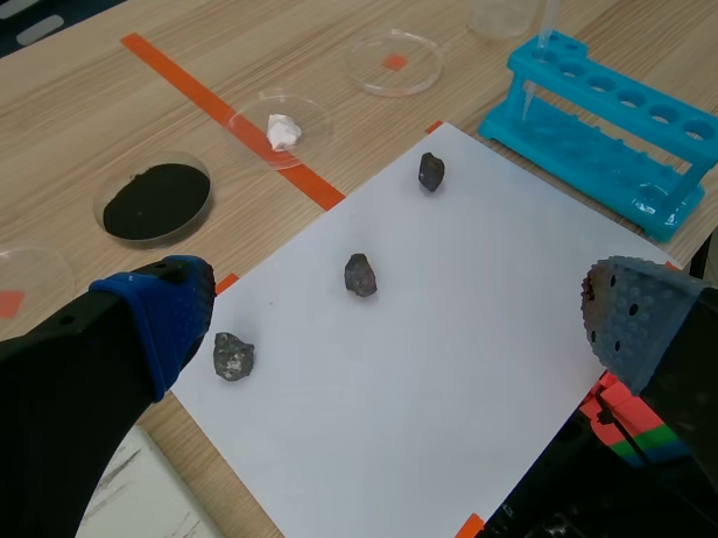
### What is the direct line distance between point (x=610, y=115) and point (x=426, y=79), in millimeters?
179 mm

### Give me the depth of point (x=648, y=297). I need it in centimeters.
8.7 cm

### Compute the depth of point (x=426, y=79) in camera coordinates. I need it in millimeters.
422 mm

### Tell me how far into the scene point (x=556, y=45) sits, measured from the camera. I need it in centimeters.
32.5 cm

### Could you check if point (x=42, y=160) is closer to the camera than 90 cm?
yes

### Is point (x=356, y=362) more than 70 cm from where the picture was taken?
no

